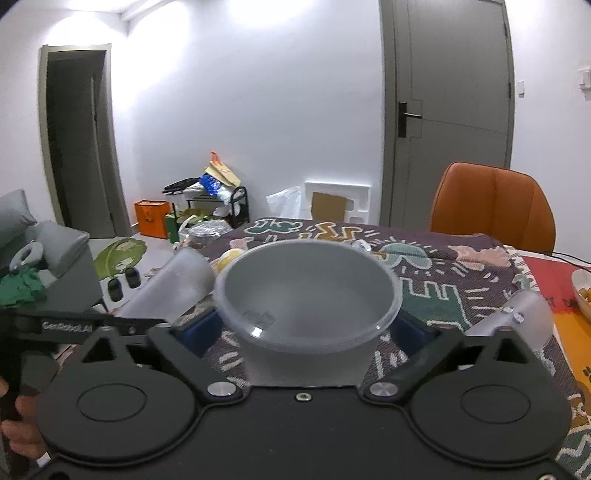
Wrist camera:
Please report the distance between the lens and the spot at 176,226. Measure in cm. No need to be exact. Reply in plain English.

The spot at 176,226 sits about 211 centimetres away.

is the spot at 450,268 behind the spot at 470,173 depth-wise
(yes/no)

No.

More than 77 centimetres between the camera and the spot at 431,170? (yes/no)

Yes.

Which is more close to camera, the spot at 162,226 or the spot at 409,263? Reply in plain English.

That's the spot at 409,263.

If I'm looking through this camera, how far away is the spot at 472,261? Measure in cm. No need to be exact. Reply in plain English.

Its depth is about 47 centimetres.

